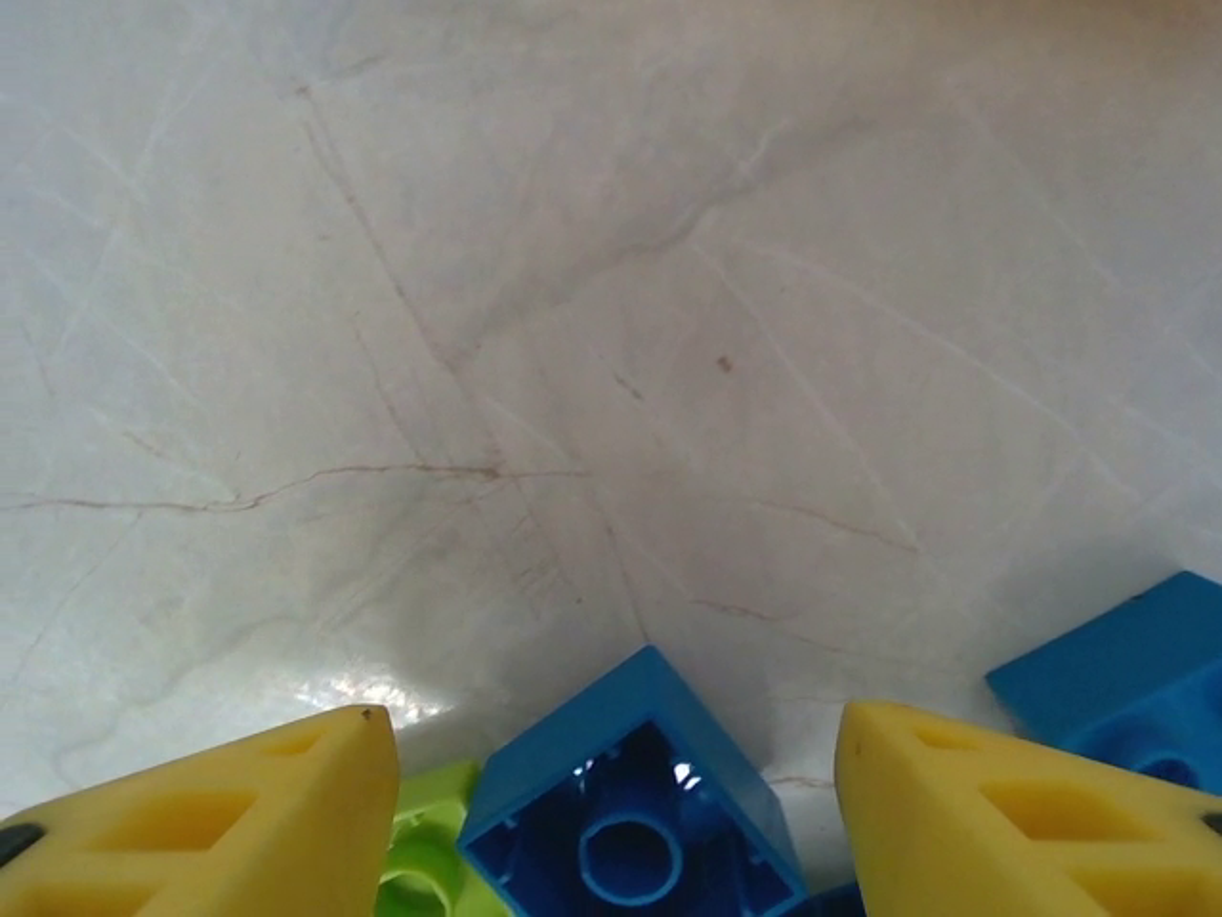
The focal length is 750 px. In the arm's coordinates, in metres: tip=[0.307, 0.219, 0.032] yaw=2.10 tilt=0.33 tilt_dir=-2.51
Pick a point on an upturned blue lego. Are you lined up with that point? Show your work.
Upturned blue lego: pixel (631, 805)
Spot straight below the gripper: (615, 728)
Gap right in the picture ≈ 0.001 m
Gap up in the picture ≈ -0.008 m
Picture right, in the arm's axes = (cos(yaw), sin(yaw)) = (cos(2.10), sin(2.10)) = (-0.505, 0.863)
Picture up, in the arm's axes = (-sin(yaw), cos(yaw)) = (-0.863, -0.505)
Move = gap right × picture right + gap up × picture up = 0.001 × (-0.505, 0.863) + (-0.008) × (-0.863, -0.505) = (0.006, 0.005) m
Target = tip + move = (0.307, 0.219) + (0.006, 0.005) = (0.313, 0.224) m
Distance to move = √(0.006² + 0.005²) = 0.008 m
Lined up (within 0.02 m)? 0.008 < 0.02, so yes
